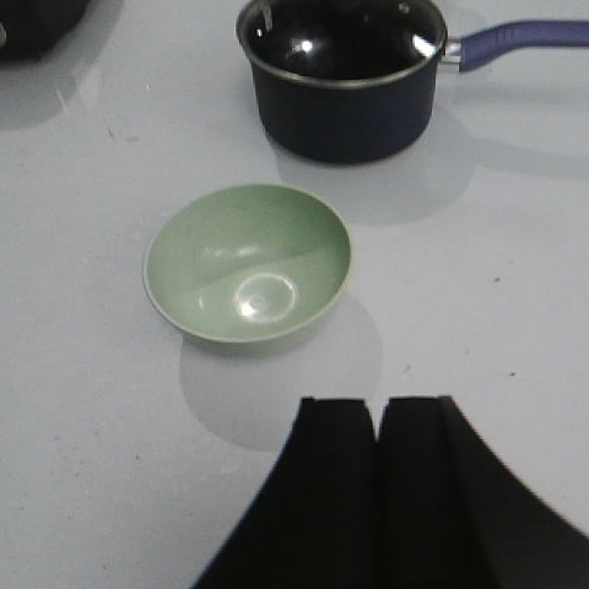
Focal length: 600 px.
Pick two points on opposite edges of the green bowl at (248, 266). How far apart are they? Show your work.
Physical span ≈ 13.3 cm
Opposite edges: (149, 246), (345, 280)
Span in pixels = √((345 − 149)² + (280 − 246)²) = 199 px
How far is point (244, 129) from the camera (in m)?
0.560
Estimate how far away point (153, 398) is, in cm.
39.5
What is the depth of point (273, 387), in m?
0.403
